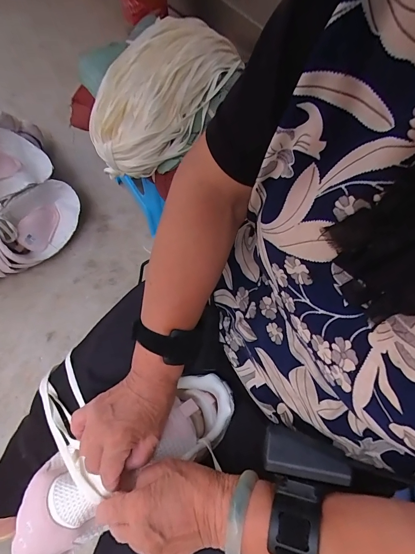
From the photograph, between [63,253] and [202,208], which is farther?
[63,253]

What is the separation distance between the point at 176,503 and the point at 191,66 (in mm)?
669

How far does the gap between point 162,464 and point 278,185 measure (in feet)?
0.891

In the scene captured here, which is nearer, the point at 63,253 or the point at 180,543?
the point at 180,543

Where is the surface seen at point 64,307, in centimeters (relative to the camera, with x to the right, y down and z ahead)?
(-35.3, 7.4, 80.4)

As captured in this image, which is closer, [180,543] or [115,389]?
[180,543]

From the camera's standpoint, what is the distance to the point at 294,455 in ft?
0.886

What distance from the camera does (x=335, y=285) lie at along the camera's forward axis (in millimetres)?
228

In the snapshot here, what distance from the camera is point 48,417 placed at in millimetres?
382

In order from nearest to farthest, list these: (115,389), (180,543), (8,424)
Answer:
(180,543)
(115,389)
(8,424)

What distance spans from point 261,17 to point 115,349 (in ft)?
3.277

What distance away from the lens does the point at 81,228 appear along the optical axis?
91.7cm

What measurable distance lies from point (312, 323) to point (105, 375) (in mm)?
260

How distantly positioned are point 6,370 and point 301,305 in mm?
757

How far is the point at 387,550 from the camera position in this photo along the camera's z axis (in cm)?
21.8

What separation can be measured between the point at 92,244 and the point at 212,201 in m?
0.687

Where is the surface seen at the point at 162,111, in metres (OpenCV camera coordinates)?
(-0.077, -0.288, 0.565)

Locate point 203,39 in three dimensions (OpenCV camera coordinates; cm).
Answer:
(-0.8, -48.0, 65.6)

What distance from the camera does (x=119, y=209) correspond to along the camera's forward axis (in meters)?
0.925

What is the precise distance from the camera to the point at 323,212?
21.2cm

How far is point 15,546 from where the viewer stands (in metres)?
0.348

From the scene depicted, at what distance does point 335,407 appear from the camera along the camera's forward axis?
28.6 centimetres

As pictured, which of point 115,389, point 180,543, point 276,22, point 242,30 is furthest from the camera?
point 242,30
